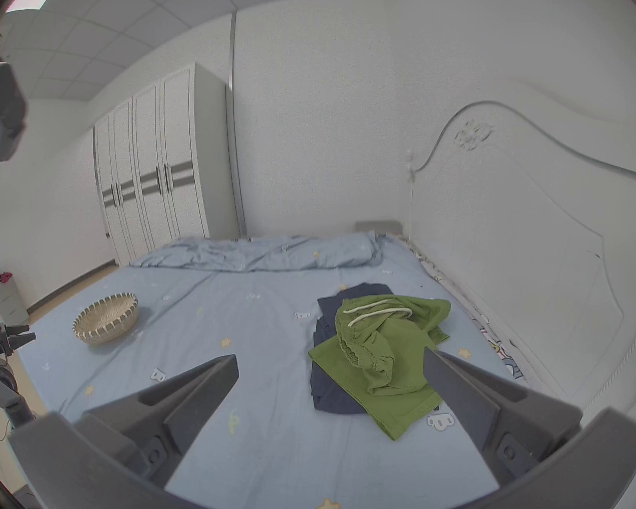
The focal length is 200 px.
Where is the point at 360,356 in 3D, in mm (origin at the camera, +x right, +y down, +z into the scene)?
(75, 180, 325)

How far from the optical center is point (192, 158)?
52.46 inches

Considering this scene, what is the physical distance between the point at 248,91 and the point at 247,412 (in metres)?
2.29

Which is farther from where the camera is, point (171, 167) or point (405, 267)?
point (171, 167)

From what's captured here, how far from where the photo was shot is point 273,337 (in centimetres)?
51.0

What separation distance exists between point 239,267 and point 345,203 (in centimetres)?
120.5

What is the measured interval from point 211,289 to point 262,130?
5.196ft

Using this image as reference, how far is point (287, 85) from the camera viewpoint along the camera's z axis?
1.50 metres

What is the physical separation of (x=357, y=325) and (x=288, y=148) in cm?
174.4

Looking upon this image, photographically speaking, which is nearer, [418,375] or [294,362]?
[418,375]

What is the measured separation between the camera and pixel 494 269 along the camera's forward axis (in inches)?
17.60

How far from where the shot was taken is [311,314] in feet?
1.96

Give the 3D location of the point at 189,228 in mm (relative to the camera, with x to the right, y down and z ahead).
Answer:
(-1095, -222, 1539)

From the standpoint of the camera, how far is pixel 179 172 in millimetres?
1374

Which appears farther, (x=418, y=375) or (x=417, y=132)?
(x=417, y=132)

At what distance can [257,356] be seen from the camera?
17.56 inches

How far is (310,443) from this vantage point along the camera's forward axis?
0.25 meters

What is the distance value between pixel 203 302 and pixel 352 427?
0.65 meters

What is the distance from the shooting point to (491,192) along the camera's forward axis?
17.45 inches

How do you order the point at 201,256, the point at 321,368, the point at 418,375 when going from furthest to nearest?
the point at 201,256 > the point at 321,368 > the point at 418,375

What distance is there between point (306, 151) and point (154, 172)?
4.505 feet

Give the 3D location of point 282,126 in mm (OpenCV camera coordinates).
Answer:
(-329, -1167, 1647)

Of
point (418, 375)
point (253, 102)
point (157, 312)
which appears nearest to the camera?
point (418, 375)
